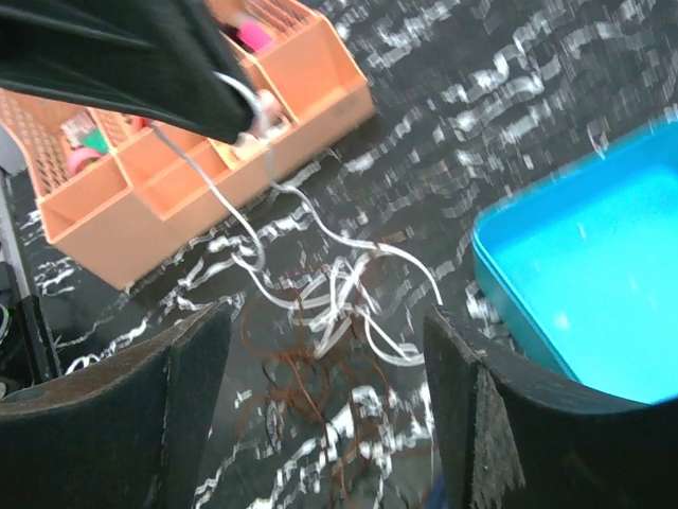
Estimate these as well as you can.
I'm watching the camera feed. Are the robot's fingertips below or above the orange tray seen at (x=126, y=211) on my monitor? In the camera image, the robot's fingertips are below the orange tray seen at (x=126, y=211).
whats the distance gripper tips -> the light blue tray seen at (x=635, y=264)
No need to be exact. roughly 11 in
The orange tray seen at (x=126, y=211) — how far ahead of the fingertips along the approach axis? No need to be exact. Approximately 8 in.
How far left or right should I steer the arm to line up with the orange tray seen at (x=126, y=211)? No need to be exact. Approximately 7 in to the left.
